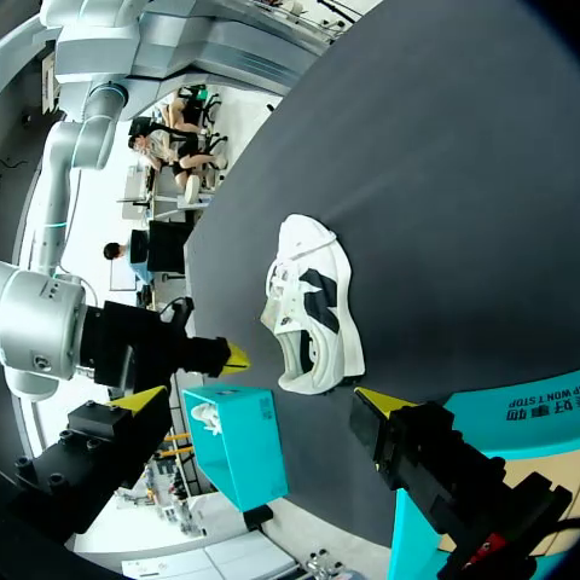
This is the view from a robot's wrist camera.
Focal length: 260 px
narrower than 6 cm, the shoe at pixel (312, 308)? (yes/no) no
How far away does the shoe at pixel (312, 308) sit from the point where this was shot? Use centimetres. 34.1 cm
